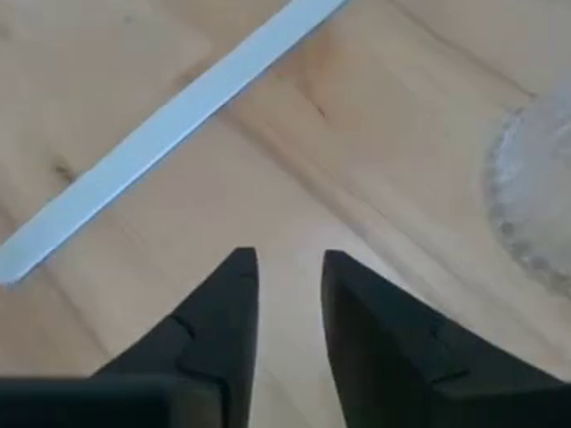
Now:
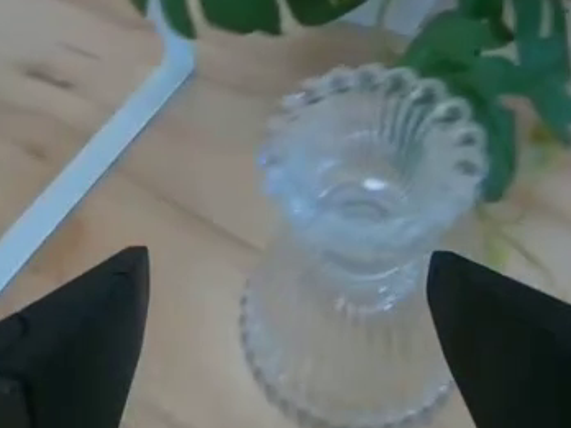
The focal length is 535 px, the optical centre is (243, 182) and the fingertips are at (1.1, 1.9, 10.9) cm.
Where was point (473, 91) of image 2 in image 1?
out of view
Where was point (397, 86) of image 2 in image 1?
out of view
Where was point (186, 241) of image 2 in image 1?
[442, 69]
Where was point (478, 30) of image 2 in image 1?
out of view
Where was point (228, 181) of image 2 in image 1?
[499, 16]
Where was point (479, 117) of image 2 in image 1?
out of view
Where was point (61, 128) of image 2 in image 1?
out of view
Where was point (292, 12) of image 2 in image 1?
out of view
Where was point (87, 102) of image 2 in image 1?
out of view
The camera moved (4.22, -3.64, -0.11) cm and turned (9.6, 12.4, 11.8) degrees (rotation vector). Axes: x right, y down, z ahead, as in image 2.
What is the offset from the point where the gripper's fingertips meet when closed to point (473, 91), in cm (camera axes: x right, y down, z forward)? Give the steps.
In image 1: out of view, so can't triangulate
Depth by eye ≈ 13.6 cm
Right of the camera = (x − centre x) × depth ÷ focal length = (473 − 243) × 13.6 ÷ 535 = 5.8 cm
Down from the camera = (y − centre y) × depth ÷ focal length = (91 − 182) × 13.6 ÷ 535 = -2.3 cm
From the fingertips = (right, down, depth) − fingertips = (5.8, -2.3, 13.6) − (1.1, 1.9, 10.9) = (4.7, -4.2, 2.7) cm
Is that point where the fingertips would close? no
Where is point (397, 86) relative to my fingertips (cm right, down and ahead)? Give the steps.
In image 1: out of view, so can't triangulate
Depth by eye ≈ 12.9 cm
Right of the camera = (x − centre x) × depth ÷ focal length = (397 − 243) × 12.9 ÷ 535 = 3.7 cm
Down from the camera = (y − centre y) × depth ÷ focal length = (86 − 182) × 12.9 ÷ 535 = -2.3 cm
From the fingertips = (right, down, depth) − fingertips = (3.7, -2.3, 12.9) − (1.1, 1.9, 10.9) = (2.6, -4.2, 2.0) cm
Is that point where the fingertips would close? no
